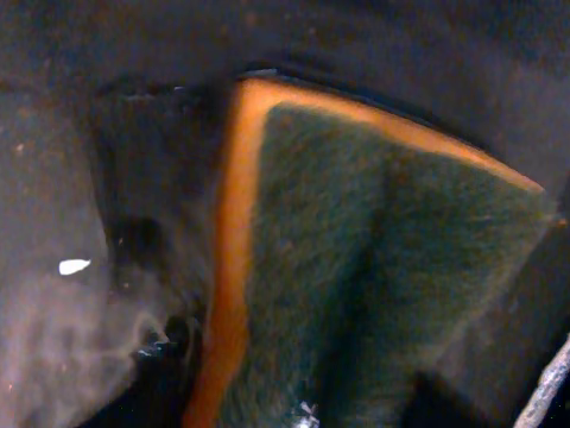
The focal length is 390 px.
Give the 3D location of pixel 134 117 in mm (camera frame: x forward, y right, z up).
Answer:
(84, -33, 21)

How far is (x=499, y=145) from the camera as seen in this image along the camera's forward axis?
0.297 feet

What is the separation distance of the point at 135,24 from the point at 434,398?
8.8cm

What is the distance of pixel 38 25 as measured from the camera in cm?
7.5

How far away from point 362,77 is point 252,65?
0.025 meters

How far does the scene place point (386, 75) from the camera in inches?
3.37

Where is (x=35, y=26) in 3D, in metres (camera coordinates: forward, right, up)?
(0.075, -0.049, 0.037)

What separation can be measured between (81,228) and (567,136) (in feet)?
0.387

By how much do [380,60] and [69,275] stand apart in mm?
87

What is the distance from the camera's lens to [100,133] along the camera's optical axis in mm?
85

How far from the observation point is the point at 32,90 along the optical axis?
7.9cm

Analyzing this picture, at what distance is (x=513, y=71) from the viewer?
0.088 m

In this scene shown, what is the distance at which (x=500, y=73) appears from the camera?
8.8cm

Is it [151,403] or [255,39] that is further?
[255,39]

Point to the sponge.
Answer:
[375, 262]

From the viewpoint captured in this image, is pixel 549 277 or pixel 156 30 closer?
pixel 156 30

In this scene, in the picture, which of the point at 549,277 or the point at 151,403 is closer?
the point at 151,403

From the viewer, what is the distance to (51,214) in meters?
0.087
